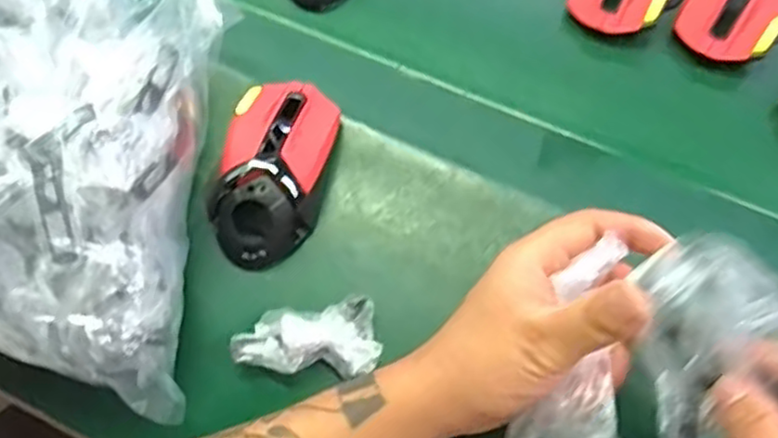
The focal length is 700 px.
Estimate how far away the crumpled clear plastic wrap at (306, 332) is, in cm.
41.6
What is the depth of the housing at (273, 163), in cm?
44.6
